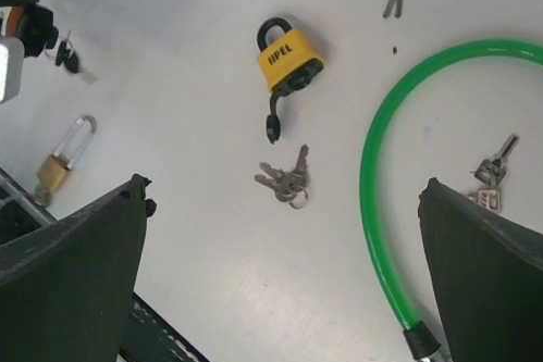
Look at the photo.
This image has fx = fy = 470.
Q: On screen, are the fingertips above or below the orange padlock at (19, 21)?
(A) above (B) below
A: (B) below
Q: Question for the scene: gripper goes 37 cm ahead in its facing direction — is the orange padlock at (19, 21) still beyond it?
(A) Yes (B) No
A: (B) No
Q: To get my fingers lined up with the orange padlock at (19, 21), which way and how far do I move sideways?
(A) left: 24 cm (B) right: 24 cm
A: (A) left: 24 cm
